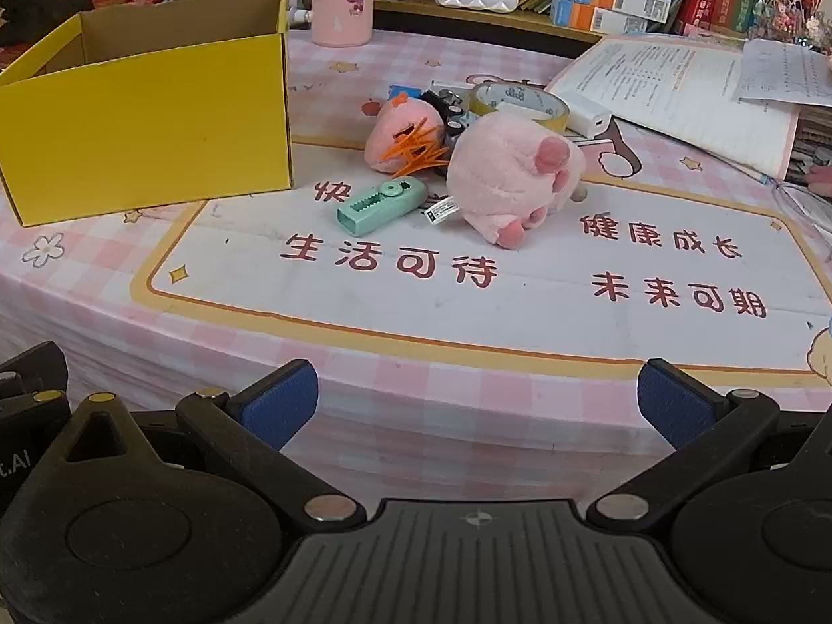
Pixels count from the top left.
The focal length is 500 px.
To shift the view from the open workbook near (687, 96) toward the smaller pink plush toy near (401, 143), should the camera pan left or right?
left
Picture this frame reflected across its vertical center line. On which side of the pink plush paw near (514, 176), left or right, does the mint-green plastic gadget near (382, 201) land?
right
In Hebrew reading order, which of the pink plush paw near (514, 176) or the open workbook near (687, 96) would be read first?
the open workbook
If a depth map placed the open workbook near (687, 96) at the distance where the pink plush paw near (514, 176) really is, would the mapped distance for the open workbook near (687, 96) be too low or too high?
too low
